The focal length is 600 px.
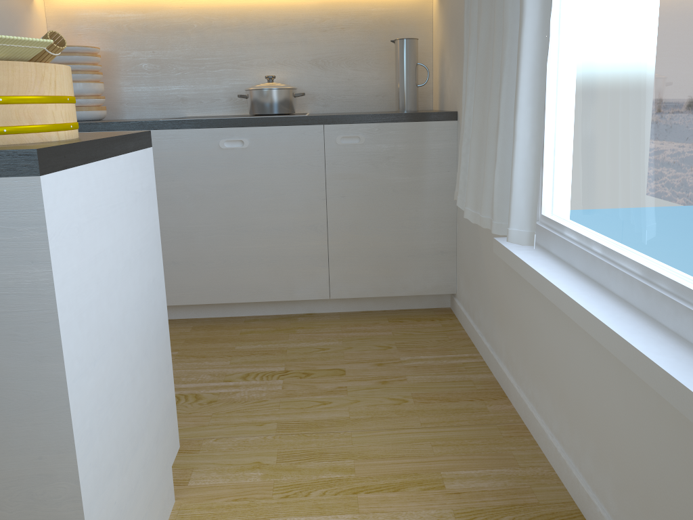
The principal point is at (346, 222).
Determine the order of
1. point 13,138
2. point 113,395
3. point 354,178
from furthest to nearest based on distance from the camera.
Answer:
point 354,178 → point 113,395 → point 13,138

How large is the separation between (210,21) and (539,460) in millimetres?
2554

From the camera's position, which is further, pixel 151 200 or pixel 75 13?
pixel 75 13

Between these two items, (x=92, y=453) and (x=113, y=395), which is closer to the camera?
(x=92, y=453)

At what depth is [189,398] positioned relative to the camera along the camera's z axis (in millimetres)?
2105

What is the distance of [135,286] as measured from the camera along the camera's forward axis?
130cm

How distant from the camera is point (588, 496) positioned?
1.43m

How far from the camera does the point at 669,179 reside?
1222mm

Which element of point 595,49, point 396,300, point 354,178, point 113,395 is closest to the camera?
point 113,395

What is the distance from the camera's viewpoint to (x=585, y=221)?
1620 mm

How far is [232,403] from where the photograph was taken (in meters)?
2.06

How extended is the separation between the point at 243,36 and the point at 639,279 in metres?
2.44

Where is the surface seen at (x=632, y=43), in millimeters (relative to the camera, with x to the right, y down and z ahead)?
(642, -401, 1346)

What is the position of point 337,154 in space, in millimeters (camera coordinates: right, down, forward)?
(-41, -306, 2687)

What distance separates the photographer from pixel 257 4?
10.2 ft

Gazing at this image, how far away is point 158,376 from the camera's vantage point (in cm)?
144

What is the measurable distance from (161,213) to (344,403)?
1.25 meters

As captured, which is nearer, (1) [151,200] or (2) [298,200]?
(1) [151,200]

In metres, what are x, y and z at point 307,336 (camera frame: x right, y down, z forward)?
(-0.17, 0.50, 2.64)

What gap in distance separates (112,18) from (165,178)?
103 cm

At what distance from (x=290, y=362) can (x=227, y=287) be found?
0.59m

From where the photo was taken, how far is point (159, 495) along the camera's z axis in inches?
55.8

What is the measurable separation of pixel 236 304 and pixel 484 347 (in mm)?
1216
